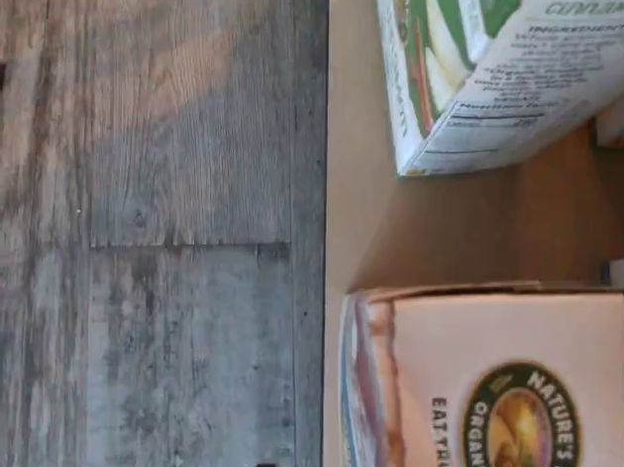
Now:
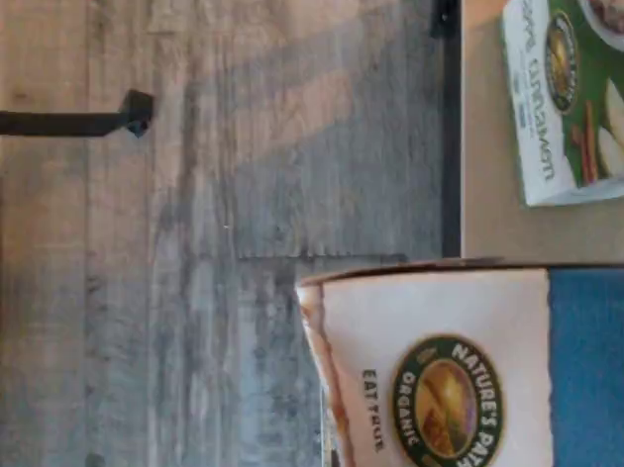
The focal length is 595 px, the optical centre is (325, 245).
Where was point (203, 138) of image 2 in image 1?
[57, 108]
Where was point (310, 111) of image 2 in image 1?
[181, 78]
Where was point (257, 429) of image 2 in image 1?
[106, 449]
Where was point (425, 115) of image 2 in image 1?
[313, 83]
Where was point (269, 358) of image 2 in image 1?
[124, 365]
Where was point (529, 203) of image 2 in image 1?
[399, 172]
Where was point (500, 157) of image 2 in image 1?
[371, 120]
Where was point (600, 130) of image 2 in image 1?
[427, 51]
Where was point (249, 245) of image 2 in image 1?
[104, 232]
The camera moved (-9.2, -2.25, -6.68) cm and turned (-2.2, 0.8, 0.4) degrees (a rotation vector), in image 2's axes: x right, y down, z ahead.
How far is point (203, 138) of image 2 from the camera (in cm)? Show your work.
In image 1: (57, 108)
Lens distortion: small
Corrected for the turn = (57, 108) rotated by (2.2, -0.8, -0.4) degrees = (43, 85)
Disparity in x = 43 − 203 = -160 px
Pixels from centre = 43 − 325 = -282 px
Depth = (focal length × move right − pixels from centre × move ahead) ÷ disparity = (595 × (-9.2) − (-282) × (-6.68)) ÷ (-160) = (-5474 − 1883.76) ÷ (-160) = -7357.76 ÷ (-160) = 46.0 cm
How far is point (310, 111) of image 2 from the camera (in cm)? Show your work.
In image 1: (181, 78)
Lens distortion: small
Corrected for the turn = (181, 78) rotated by (2.2, -0.8, -0.4) degrees = (169, 53)
Disparity in x = 169 − 310 = -141 px
Pixels from centre = 169 − 325 = -156 px
Depth = (focal length × move right − pixels from centre × move ahead) ÷ disparity = (595 × (-9.2) − (-156) × (-6.68)) ÷ (-141) = (-5474 − 1042.08) ÷ (-141) = -6516.08 ÷ (-141) = 46.2 cm
